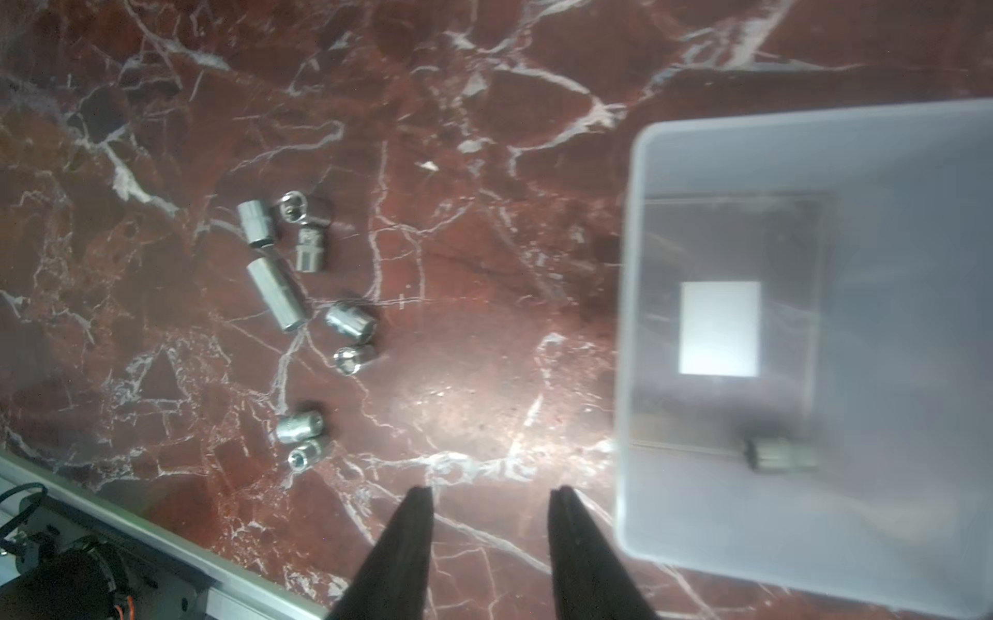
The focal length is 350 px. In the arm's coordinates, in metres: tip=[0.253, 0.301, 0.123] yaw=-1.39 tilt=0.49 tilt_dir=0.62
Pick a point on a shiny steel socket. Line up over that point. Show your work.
Shiny steel socket: at (281, 300)
Where the gripper would land: (532, 394)
Gap right in the picture ≈ -0.161 m
Gap up in the picture ≈ 0.050 m
Picture right, in the arm's axes = (cos(yaw), sin(yaw)) = (cos(-1.39), sin(-1.39)) = (0.180, -0.984)
Picture up, in the arm's axes = (-sin(yaw), cos(yaw)) = (0.984, 0.180)
Move = gap right × picture right + gap up × picture up = -0.161 × (0.180, -0.984) + 0.050 × (0.984, 0.180) = (0.020, 0.167) m
Goal = tip + move = (0.253, 0.301) + (0.020, 0.167) = (0.273, 0.468) m
Distance to move = √(0.020² + 0.167²) = 0.168 m
Lined up before the move (within 0.02 m)? 0.168 ≥ 0.02, so no
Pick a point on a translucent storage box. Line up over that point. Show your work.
Translucent storage box: at (808, 276)
Where the gripper would land: (532, 394)
Gap right in the picture ≈ 0.135 m
Gap up in the picture ≈ 0.064 m
Picture right, in the arm's axes = (cos(yaw), sin(yaw)) = (cos(-1.39), sin(-1.39)) = (0.180, -0.984)
Picture up, in the arm's axes = (-sin(yaw), cos(yaw)) = (0.984, 0.180)
Move = gap right × picture right + gap up × picture up = 0.135 × (0.180, -0.984) + 0.064 × (0.984, 0.180) = (0.087, -0.121) m
Goal = tip + move = (0.253, 0.301) + (0.087, -0.121) = (0.340, 0.180) m
Distance to move = √(0.087² + (-0.121)²) = 0.149 m
Lined up before the move (within 0.02 m)? 0.149 ≥ 0.02, so no
